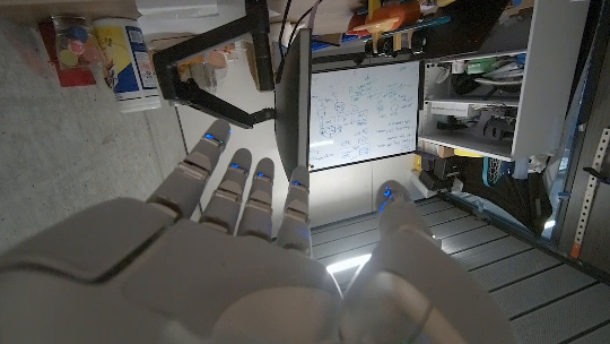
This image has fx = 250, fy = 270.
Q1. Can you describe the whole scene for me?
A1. A light-coloured robotic hand with blue markings on its fingers stretches out over a workspace that appears turned on its side. Beyond it are a dark angular arm or stand, a thin dark panel and a white surface filled with handwriting and sketches. Shelves packed with assorted items are on the right, and a white container with a blue and yellow label is at the upper left.

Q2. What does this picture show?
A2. It shows a pale robotic hand with blue accents on its fingers reaching into a cluttered workspace, with a board covered in handwriting and diagrams in the background.

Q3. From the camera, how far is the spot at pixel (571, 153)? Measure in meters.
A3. 1.52

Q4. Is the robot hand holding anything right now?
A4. No, the hand is open and doesn't appear to be holding anything.

